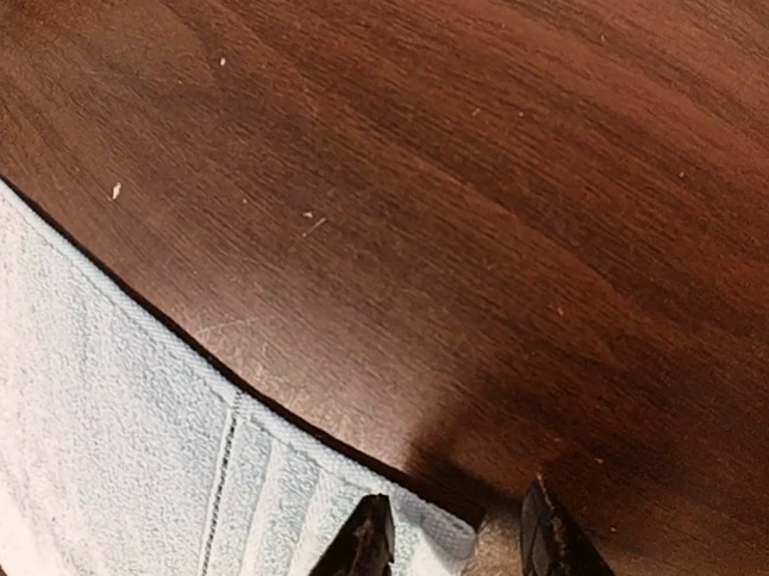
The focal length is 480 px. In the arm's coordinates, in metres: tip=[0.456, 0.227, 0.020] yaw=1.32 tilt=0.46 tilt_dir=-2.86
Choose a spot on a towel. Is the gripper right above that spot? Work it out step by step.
Towel: pixel (150, 483)
Going straight down, the gripper lands at: (463, 505)
Gap right in the image ~ -0.105 m
Gap up in the image ~ -0.017 m, ignoring height (the point only appears above the landing spot because of the viewpoint)
Image right, in the arm's axes = (cos(yaw), sin(yaw)) = (cos(1.32), sin(1.32)) = (0.248, 0.969)
Image up, in the arm's axes = (-sin(yaw), cos(yaw)) = (-0.969, 0.248)
Move = gap right * image right + gap up * image up = -0.105 * (0.248, 0.969) + (-0.017) * (-0.969, 0.248) = (-0.010, -0.106) m
Goal = tip + move = (0.456, 0.227) + (-0.010, -0.106) = (0.446, 0.121) m
Distance to move = sqrt((-0.010)**2 + (-0.106)**2) = 0.106 m
Lined up (within 0.02 m)? 0.106 >= 0.02, so no
